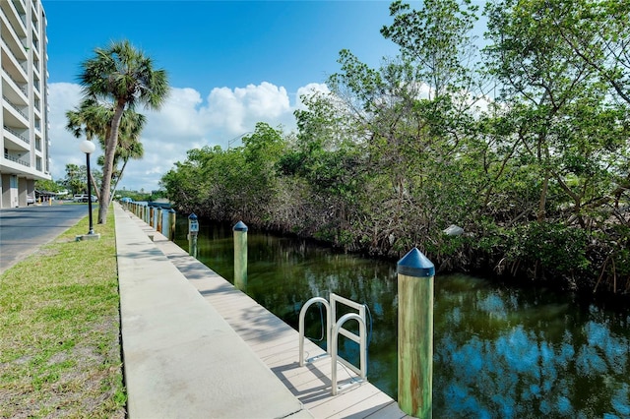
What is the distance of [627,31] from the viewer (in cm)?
776

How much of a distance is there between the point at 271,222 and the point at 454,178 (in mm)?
14326

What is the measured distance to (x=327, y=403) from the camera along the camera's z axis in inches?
115

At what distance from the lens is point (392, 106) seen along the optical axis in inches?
488

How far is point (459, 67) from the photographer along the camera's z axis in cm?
1112

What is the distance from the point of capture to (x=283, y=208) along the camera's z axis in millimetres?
19938

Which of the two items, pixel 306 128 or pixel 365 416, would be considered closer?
pixel 365 416

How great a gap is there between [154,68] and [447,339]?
15562 millimetres

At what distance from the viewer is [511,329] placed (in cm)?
653

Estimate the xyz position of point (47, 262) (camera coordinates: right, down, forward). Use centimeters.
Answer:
(-613, 121, 770)

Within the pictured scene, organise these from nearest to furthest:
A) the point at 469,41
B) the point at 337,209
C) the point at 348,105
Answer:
the point at 469,41, the point at 348,105, the point at 337,209

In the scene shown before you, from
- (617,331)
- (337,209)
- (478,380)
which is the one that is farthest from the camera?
(337,209)

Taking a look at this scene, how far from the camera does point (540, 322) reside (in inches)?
271

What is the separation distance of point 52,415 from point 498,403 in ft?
15.1

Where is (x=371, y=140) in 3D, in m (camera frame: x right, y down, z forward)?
(2.22, -2.72, 13.15)

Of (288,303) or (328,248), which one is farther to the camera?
(328,248)

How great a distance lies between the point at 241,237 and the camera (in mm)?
6598

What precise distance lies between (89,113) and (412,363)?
18.7m

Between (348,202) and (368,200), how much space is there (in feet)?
4.06

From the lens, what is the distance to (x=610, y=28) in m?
7.89

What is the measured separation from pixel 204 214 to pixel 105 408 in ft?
123

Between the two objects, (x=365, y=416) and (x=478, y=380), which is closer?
(x=365, y=416)

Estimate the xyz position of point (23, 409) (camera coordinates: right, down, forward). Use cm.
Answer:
(-211, 145, 243)
